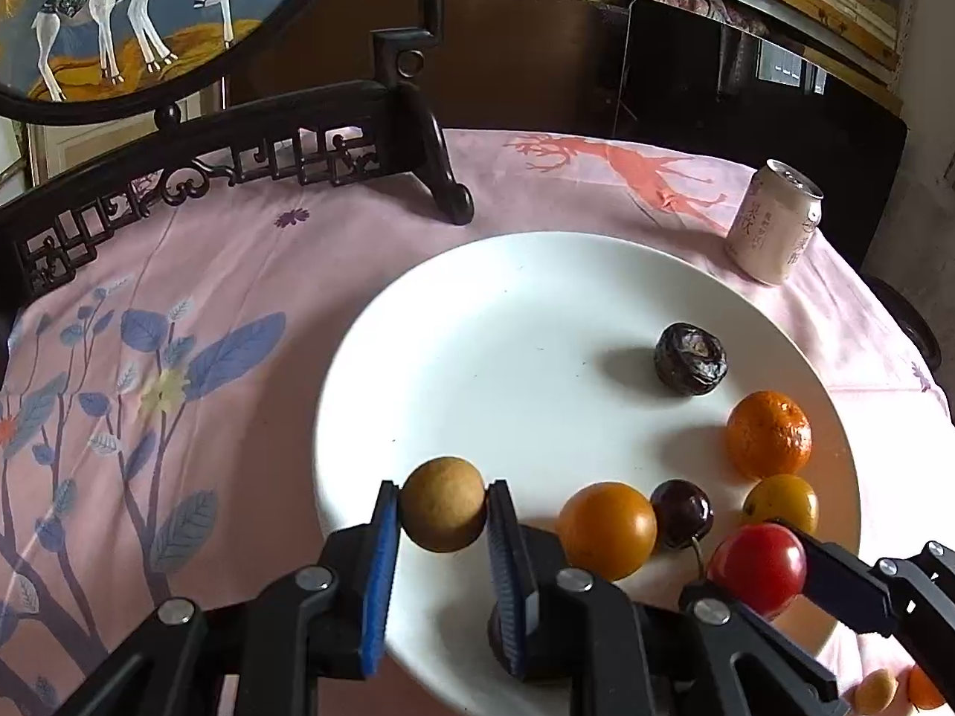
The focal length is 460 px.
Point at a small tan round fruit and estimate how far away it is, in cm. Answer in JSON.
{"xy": [442, 497], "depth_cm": 11.0}
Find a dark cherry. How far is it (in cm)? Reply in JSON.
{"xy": [683, 507], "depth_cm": 14.8}
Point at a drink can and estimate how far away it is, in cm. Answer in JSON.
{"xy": [777, 218], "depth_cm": 25.6}
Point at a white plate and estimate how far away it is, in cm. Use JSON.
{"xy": [509, 352], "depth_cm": 22.6}
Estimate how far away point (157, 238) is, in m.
0.30
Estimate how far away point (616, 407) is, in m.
0.21
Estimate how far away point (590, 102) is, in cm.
84.6
